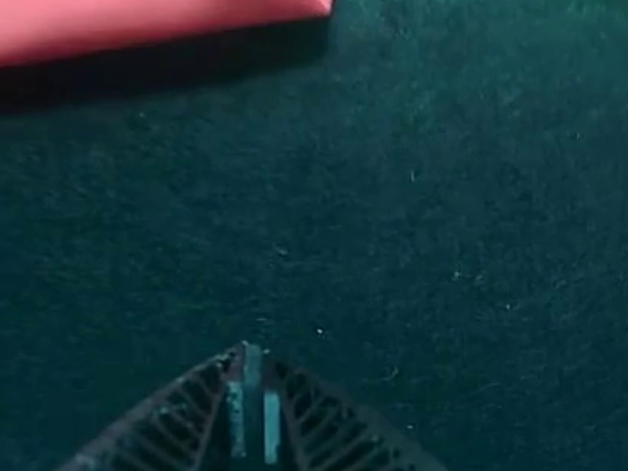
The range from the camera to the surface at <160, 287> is 180 millimetres.
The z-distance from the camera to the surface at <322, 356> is 185 millimetres.
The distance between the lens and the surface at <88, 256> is 178 millimetres.
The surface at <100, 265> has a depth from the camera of 179 millimetres.
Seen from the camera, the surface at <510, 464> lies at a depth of 193 millimetres.
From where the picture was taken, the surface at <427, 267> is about 183 millimetres away.
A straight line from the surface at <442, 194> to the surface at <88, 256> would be 92 millimetres long.
